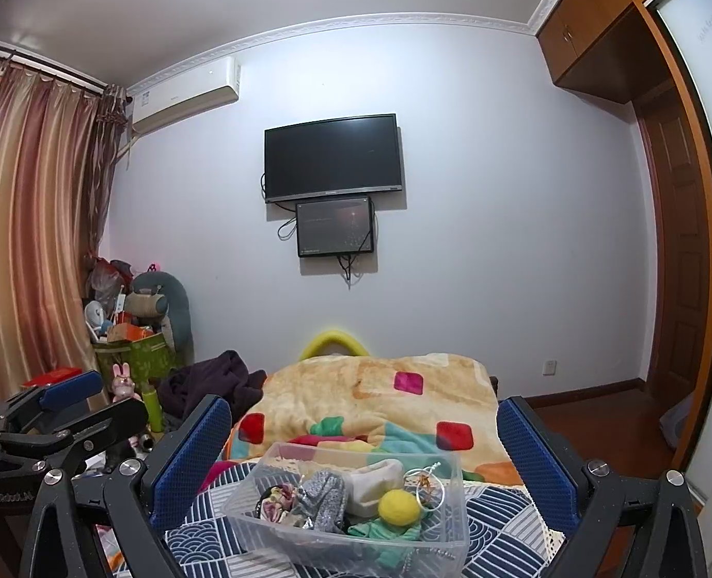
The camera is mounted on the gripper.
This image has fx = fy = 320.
Which one is more in the foreground, the multicoloured patch blanket @ (387, 403) or the spot at (310, 89)?
multicoloured patch blanket @ (387, 403)

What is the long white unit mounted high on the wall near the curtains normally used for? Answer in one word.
Cooling

how far away is the smaller screen @ (335, 228) from the camera in this shot
(Unit: feet) A rough figure will do.
5

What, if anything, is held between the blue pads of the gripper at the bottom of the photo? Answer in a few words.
Nothing is being held

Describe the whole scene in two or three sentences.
This is a bedroom with pale walls, striped curtains on the left and a brown wooden door on the right, with two dark screens mounted on the wall. In front is a surface covered with colourful and blue-and-white patterned fabrics, where a clear plastic bin holds a yellow rounded object and assorted soft items. Black gripper arms with blue pads reach in from the lower edges.

How far away from the viewer does the TV @ (334, 157) sit? (Unit: feet) A rough figure will do.
5

Determine the additional camera distance of the spot at (198, 312) over the spot at (451, 570). (Unit: feet) A rough figure will do.
5

